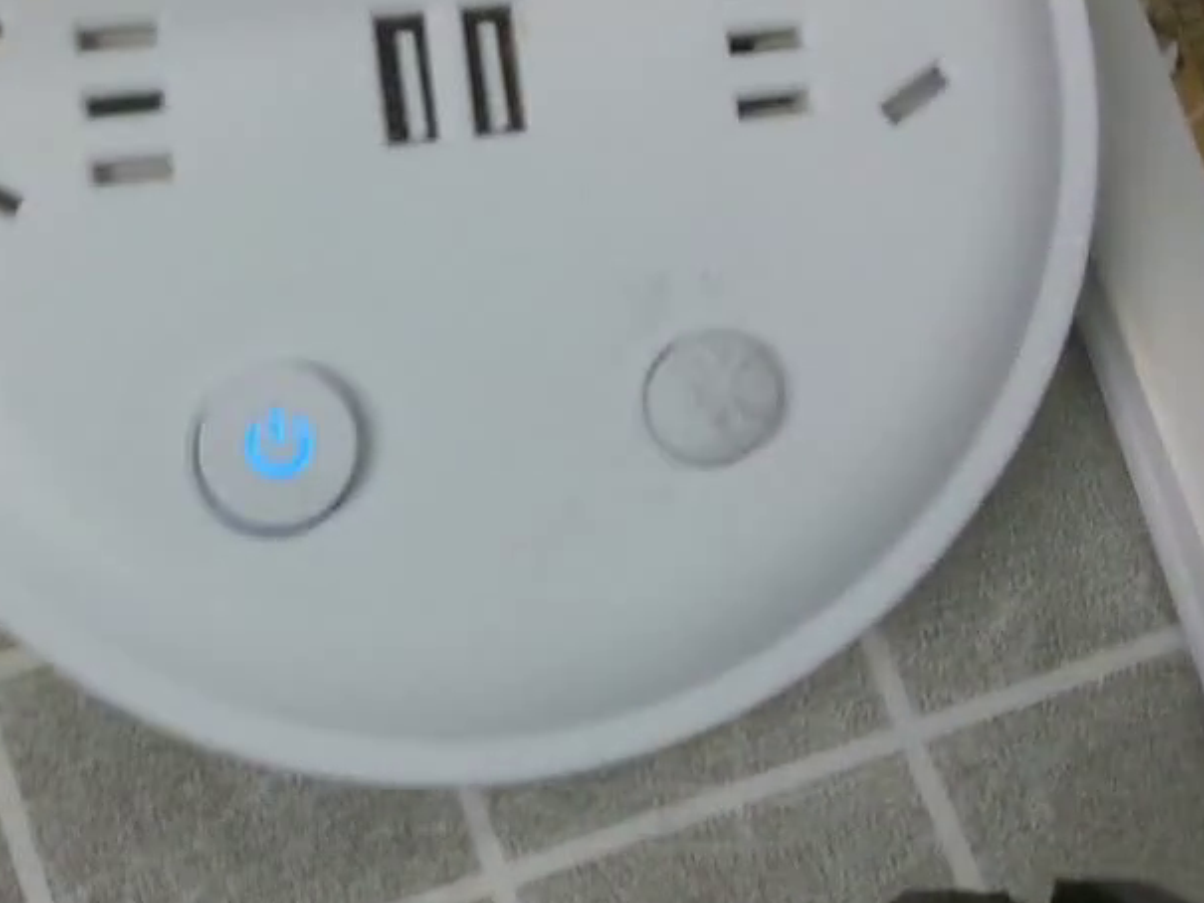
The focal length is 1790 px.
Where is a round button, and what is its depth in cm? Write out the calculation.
Location: (273, 444)
Edges: (276, 364), (276, 534)
Apparent size = 534 - 364 = 170 px
True size: about 1.6 cm
Depth = focal length * true size / apparent size = 1790 * 1.6 / 170 = 16.8 cm
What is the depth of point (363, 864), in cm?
19.3
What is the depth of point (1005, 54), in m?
0.179
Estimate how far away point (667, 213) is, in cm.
17.3
